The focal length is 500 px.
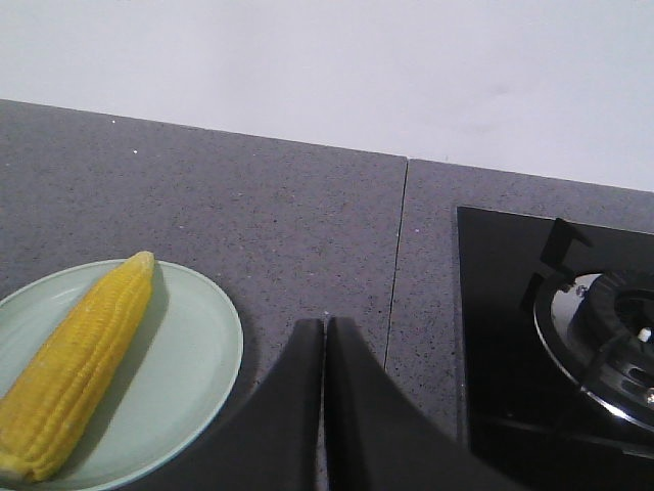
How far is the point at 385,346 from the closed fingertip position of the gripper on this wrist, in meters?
0.284

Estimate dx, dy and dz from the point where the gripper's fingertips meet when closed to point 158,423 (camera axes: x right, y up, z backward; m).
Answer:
(-0.108, -0.094, -0.205)

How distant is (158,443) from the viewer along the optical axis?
313mm

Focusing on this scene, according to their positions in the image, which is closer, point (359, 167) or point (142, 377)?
point (142, 377)

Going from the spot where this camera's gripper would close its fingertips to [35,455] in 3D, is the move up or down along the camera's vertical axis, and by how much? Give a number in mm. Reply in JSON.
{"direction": "down", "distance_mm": 94}

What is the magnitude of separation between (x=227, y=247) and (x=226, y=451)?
433 mm

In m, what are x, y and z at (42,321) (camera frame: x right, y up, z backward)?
(-0.217, -0.070, -0.388)

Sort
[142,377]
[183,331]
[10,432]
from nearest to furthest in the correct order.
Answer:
[10,432] → [142,377] → [183,331]

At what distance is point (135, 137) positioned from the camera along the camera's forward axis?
661mm

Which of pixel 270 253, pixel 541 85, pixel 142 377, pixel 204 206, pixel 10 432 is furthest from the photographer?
pixel 541 85

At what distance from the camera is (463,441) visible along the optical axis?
338mm

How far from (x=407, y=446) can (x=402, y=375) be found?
314 millimetres

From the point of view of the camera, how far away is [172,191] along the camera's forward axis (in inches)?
22.17

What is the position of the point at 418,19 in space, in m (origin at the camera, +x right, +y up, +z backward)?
(0.100, 0.232, -0.562)

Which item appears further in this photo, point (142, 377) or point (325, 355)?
point (142, 377)

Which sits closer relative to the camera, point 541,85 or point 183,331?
point 183,331

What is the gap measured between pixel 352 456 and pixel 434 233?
473 millimetres

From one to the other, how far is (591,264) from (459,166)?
0.686ft

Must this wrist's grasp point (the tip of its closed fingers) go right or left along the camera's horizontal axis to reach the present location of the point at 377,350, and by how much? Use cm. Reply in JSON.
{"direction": "right", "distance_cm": 3.8}

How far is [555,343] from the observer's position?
0.408 meters

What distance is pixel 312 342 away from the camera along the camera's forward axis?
10.2 cm

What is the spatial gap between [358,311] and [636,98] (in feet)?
1.350

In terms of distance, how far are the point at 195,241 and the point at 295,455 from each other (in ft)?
1.467

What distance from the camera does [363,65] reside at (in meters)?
0.605

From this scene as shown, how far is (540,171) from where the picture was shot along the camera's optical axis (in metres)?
0.643

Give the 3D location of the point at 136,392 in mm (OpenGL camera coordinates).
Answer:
(-130, -110, -346)

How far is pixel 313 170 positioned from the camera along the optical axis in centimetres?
61.4
